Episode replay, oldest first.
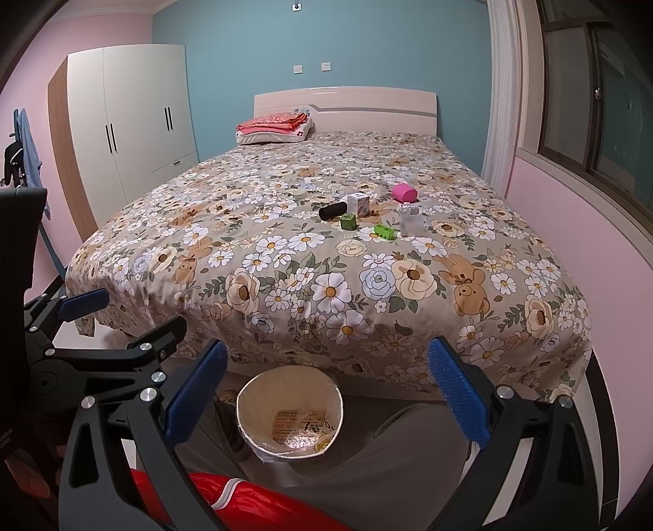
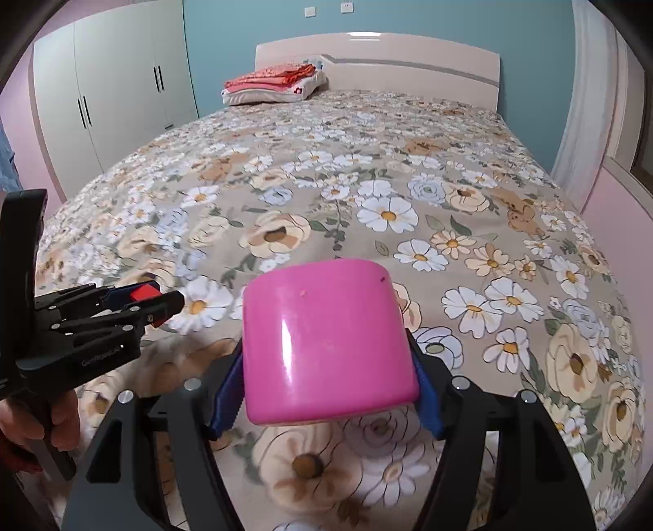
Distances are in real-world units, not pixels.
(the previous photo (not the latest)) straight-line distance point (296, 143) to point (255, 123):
0.463 meters
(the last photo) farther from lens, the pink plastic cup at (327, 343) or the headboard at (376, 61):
The headboard
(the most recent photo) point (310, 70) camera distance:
1.138 meters
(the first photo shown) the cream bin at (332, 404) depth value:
0.553 meters
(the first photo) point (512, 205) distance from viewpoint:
1.554 meters
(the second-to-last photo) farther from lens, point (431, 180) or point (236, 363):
Point (431, 180)
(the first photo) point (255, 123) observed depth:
1.774 meters
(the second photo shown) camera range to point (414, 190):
0.334 meters
